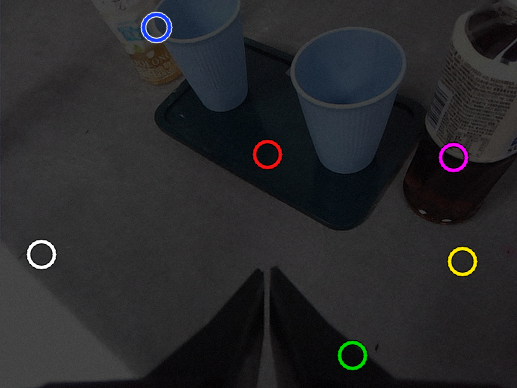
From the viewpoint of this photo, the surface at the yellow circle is 30 centimetres away.
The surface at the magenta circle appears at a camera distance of 24 centimetres.
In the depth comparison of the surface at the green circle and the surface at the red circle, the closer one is the surface at the green circle.
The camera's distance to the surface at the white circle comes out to 37 centimetres.
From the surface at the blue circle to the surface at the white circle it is 25 centimetres.
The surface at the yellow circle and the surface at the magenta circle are 11 centimetres apart.
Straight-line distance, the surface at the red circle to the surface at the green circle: 31 centimetres.
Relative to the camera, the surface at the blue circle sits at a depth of 33 centimetres.
